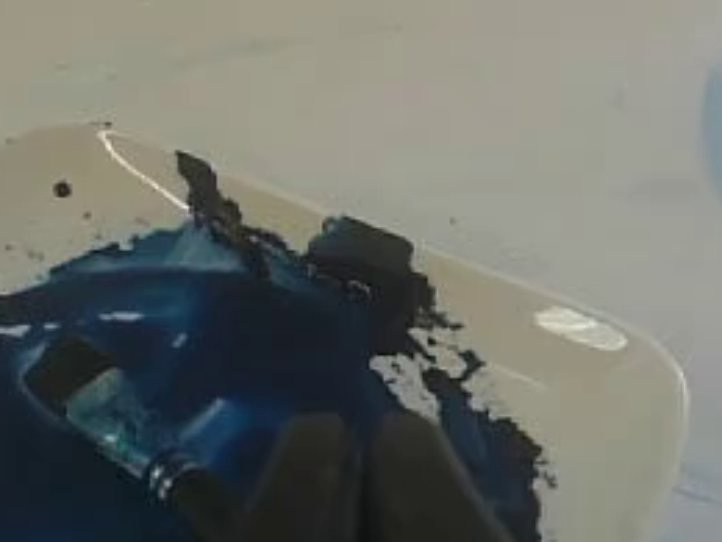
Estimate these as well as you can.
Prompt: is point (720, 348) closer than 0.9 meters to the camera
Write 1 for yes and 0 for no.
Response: 1

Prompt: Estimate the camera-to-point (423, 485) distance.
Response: 0.104 meters

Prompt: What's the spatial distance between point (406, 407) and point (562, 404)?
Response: 0.039 meters

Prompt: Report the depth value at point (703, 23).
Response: 0.491 meters

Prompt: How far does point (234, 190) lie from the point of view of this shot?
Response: 0.404 meters

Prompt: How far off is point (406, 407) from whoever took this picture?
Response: 0.349 meters

